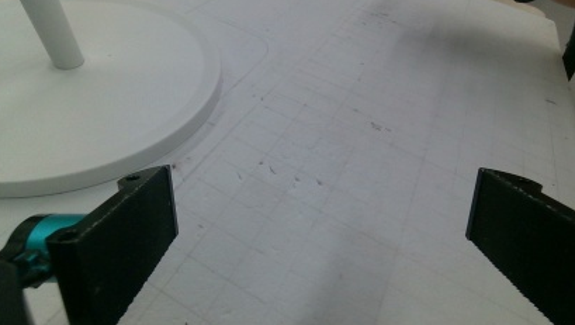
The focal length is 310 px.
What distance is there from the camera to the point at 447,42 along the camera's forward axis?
13.45 inches

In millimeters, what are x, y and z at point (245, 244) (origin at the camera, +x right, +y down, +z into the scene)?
(-22, 43, 160)

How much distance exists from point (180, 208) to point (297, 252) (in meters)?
0.07

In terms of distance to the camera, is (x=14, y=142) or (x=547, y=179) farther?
(x=547, y=179)

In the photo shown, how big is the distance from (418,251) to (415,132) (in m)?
0.10

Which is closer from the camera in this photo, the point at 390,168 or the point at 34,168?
the point at 34,168

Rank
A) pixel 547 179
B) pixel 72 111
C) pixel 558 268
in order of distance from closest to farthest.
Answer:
pixel 558 268 < pixel 72 111 < pixel 547 179

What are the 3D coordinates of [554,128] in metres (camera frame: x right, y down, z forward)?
(0.238, -0.030, 0.266)

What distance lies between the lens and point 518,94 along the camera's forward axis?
29.3 cm

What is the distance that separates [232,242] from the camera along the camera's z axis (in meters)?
0.16

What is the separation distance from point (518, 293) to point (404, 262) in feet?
0.21

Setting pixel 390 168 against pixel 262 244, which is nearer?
pixel 262 244

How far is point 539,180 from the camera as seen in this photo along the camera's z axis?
0.22 metres

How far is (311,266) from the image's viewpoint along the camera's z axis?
6.21 inches

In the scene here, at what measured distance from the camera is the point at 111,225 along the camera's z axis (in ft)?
0.22

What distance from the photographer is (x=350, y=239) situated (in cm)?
17.0

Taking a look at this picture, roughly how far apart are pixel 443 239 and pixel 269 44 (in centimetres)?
21.9

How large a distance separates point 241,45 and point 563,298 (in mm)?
272

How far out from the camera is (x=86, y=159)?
0.17 metres

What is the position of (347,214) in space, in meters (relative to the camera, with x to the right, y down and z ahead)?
(0.036, 0.031, 0.180)

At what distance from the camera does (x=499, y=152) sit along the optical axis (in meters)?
0.23

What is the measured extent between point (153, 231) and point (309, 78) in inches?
8.22

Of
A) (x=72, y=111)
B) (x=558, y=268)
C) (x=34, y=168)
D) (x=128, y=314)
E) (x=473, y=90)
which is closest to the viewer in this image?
(x=558, y=268)
